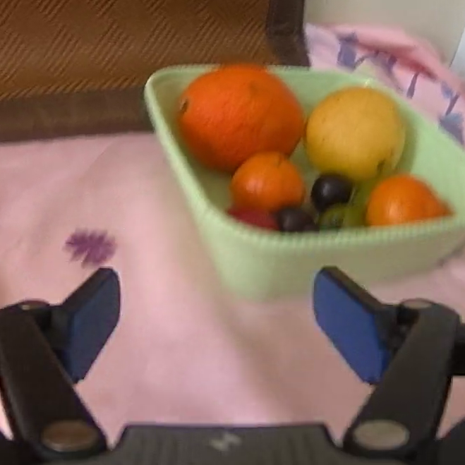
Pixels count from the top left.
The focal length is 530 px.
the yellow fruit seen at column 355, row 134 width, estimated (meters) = 0.059
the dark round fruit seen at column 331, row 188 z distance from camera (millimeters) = 286
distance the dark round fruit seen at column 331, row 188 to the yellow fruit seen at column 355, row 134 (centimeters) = 3.4
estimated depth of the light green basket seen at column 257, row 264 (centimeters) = 21.5
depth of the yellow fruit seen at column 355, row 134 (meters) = 0.293
